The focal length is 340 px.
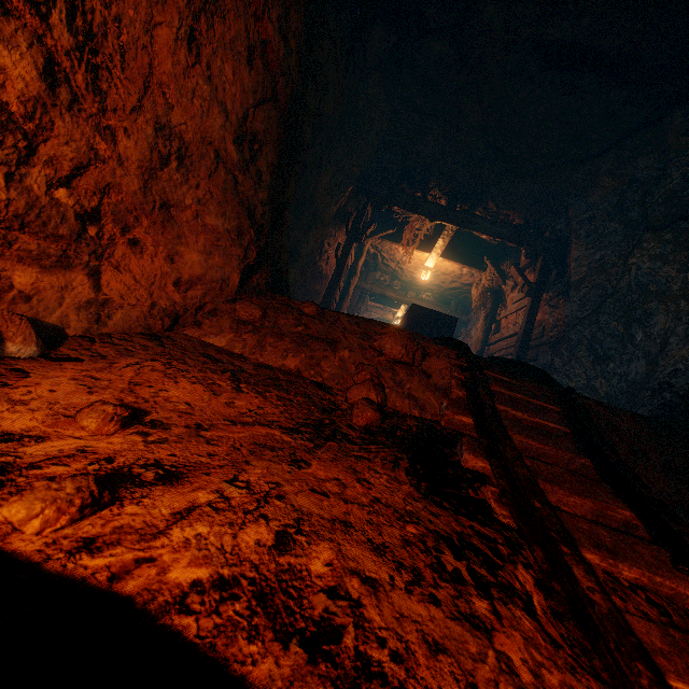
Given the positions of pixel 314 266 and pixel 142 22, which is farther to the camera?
pixel 314 266

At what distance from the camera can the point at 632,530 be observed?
65.2 inches

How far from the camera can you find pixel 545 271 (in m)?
7.39

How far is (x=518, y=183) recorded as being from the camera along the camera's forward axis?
699 cm

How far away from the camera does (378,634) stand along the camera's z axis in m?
0.70

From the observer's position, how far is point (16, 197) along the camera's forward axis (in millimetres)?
1525

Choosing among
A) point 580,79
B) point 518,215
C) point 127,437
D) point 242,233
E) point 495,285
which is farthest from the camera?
point 495,285

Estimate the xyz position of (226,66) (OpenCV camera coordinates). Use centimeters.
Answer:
(-78, -184, 228)

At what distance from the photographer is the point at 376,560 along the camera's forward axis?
0.88 metres

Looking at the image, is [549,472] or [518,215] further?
[518,215]

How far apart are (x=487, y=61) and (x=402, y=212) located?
166 inches

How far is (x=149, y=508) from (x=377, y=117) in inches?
285

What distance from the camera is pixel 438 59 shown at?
16.7 ft

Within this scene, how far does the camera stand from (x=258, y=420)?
157 cm

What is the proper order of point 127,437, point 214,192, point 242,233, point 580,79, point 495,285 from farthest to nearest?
point 495,285 → point 580,79 → point 242,233 → point 214,192 → point 127,437

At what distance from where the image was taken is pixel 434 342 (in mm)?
3006

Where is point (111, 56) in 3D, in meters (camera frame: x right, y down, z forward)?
(-1.15, -1.42, 1.70)

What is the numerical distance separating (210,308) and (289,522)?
6.60ft

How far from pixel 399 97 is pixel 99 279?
6.13 m

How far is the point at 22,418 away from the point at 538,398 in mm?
2823

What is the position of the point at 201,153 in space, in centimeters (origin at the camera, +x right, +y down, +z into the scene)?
(-96, -129, 232)

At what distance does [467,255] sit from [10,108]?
9.77m

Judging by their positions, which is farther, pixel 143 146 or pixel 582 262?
pixel 582 262
